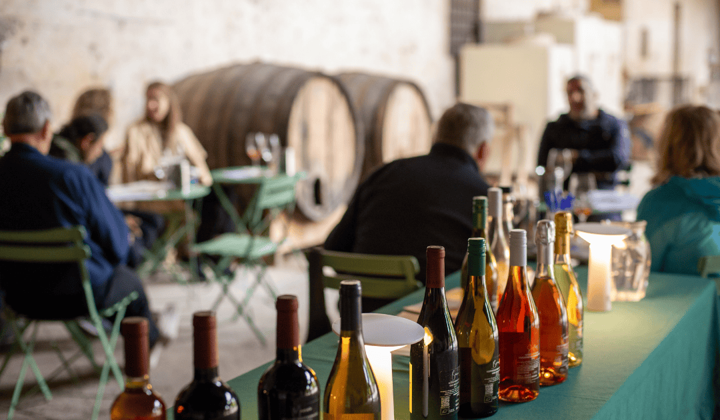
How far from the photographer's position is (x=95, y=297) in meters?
2.71

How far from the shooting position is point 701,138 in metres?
2.34

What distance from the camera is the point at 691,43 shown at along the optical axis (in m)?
18.4

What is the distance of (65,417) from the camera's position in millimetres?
2682

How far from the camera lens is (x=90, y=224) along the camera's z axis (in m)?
2.73

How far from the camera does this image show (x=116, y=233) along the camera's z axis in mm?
2791

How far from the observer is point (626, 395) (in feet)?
3.88

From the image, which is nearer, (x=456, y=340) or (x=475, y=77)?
(x=456, y=340)

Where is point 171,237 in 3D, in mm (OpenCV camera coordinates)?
(-1366, 196, 4945)

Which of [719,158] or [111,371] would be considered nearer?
[719,158]

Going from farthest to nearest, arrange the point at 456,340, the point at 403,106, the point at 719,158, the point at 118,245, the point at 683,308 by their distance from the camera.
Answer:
the point at 403,106 → the point at 118,245 → the point at 719,158 → the point at 683,308 → the point at 456,340

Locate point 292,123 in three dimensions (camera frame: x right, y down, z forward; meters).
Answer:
(-0.48, -0.61, 4.84)

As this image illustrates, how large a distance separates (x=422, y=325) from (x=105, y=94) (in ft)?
12.3

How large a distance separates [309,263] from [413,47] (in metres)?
6.84

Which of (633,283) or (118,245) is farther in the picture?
(118,245)

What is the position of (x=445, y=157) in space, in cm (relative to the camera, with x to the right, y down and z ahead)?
(30, -18, 236)

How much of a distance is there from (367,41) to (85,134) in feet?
14.5

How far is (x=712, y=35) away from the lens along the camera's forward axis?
20.6 meters

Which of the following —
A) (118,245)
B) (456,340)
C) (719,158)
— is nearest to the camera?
(456,340)

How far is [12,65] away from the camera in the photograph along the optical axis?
4344 mm

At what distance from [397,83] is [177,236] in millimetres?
2328

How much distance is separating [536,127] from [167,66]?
17.4 feet

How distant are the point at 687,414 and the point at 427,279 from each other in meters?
1.11
